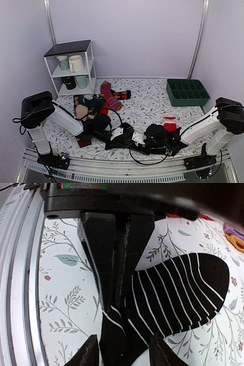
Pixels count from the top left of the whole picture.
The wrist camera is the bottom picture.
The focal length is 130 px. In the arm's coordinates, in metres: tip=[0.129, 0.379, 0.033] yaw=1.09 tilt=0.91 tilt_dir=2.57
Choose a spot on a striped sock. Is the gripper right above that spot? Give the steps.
Striped sock: pixel (179, 290)
Where the gripper would land: (124, 339)
Gap right in the picture: about 0.065 m
Gap up in the picture: about 0.049 m
Picture right, in the arm's axes = (cos(yaw), sin(yaw)) = (cos(1.09), sin(1.09)) = (0.462, 0.887)
Picture up, in the arm's axes = (-sin(yaw), cos(yaw)) = (-0.887, 0.462)
Move = gap right * picture right + gap up * picture up = 0.065 * (0.462, 0.887) + 0.049 * (-0.887, 0.462) = (-0.013, 0.080) m
Target = tip + move = (0.129, 0.379) + (-0.013, 0.080) = (0.116, 0.459) m
Distance to move = sqrt((-0.013)^2 + 0.080^2) = 0.081 m
Lined up (within 0.02 m)? 0.081 >= 0.02, so no
